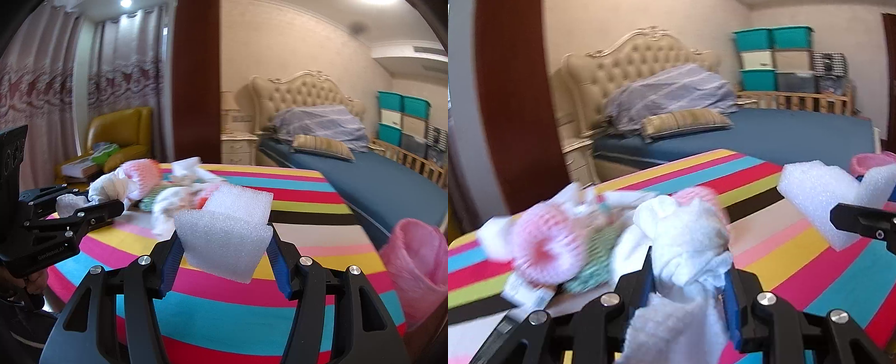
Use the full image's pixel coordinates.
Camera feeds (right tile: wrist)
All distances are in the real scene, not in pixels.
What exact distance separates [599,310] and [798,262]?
24.2 cm

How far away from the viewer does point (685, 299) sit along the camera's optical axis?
0.093m

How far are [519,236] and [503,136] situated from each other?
606 mm

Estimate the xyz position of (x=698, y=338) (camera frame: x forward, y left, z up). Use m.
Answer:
(0.079, -0.009, -0.060)

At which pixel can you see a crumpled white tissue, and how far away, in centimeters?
(678, 290), 9.6 centimeters

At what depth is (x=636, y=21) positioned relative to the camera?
211.3 centimetres

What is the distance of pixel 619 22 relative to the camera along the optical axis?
6.554 feet

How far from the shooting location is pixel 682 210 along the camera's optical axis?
0.115m

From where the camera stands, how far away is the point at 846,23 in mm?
2409

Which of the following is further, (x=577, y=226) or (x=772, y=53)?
(x=772, y=53)

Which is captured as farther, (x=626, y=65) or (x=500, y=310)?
(x=626, y=65)

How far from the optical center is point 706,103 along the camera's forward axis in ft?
6.559

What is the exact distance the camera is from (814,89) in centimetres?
261.5

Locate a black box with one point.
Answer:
(496,337)

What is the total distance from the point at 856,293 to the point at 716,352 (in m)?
0.196

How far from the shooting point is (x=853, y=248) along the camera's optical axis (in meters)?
0.230

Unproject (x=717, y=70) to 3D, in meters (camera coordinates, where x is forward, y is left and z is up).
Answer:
(3.007, -0.594, 1.510)

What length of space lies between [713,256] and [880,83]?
4141mm

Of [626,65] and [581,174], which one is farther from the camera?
[626,65]

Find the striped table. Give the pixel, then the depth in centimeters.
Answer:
(788, 270), 23.1 centimeters
